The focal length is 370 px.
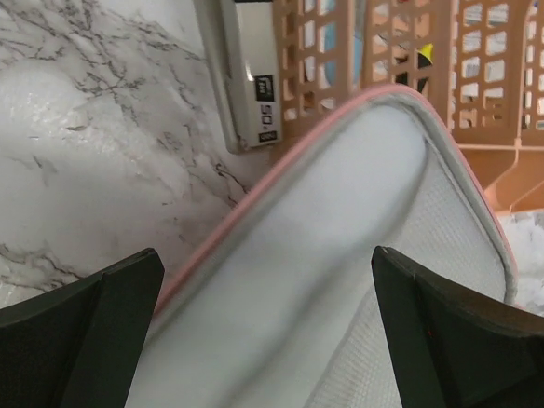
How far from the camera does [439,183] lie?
0.666ft

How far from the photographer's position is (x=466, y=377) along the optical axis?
0.245ft

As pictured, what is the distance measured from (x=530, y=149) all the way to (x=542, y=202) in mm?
159

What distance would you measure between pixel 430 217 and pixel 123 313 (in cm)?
16.9

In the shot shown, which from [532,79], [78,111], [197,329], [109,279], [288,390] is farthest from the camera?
[532,79]

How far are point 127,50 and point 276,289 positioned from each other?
0.165 m

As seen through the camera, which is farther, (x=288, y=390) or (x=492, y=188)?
(x=492, y=188)

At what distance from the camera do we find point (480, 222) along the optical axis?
0.735ft

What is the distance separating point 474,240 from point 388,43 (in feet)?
0.501

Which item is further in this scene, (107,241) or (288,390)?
(107,241)

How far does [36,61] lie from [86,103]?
0.101ft

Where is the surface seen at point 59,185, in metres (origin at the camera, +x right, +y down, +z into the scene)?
(-0.121, -0.010, 0.210)

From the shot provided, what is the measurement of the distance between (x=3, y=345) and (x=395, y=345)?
0.351 feet

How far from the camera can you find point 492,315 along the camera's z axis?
2.97 inches

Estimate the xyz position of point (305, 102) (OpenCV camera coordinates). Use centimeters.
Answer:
(2.1, -6.5, 23.4)

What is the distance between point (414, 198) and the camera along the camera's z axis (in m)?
0.199

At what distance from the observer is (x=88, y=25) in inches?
8.28

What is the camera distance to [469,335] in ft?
0.241

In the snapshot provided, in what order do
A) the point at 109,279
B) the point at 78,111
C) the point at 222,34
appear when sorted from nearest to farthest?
the point at 109,279 → the point at 78,111 → the point at 222,34

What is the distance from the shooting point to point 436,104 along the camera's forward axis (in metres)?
0.233

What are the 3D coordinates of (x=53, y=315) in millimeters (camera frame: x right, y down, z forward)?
(-48, 25, 81)

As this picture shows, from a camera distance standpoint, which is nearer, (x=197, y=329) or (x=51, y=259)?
(x=197, y=329)

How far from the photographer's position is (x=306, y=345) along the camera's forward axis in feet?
0.616
